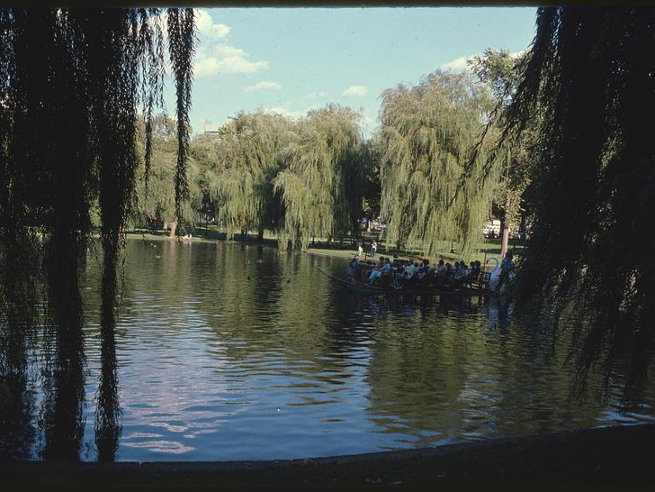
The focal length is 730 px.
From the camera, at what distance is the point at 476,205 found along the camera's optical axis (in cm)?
3406

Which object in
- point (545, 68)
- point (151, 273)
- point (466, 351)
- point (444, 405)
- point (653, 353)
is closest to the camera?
point (653, 353)

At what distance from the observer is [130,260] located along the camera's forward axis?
36.3m

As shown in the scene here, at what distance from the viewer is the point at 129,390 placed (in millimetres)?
11422

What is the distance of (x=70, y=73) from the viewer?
6.51 metres

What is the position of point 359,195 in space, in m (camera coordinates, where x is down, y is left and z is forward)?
(-3.11, -1.99, 45.36)

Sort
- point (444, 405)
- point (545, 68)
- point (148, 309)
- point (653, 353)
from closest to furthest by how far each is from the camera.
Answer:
point (653, 353) → point (545, 68) → point (444, 405) → point (148, 309)

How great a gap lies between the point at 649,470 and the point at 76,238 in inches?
210

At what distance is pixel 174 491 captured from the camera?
5531 mm

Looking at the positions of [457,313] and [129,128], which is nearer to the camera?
[129,128]

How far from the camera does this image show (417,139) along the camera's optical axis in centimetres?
3515

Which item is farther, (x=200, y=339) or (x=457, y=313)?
(x=457, y=313)

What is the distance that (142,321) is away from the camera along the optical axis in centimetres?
1811

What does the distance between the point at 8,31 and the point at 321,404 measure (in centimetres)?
679

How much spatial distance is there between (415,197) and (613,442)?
28.6 metres

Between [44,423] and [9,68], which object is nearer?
[9,68]

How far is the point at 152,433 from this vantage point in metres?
9.21

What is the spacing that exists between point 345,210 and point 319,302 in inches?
851

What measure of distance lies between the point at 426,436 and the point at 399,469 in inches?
127

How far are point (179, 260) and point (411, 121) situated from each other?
542 inches

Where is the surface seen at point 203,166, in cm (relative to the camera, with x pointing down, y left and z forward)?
(-657, 1021, 6017)

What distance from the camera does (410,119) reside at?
1410 inches

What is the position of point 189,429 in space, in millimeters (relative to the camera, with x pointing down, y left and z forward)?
(2384, 1798, 9495)
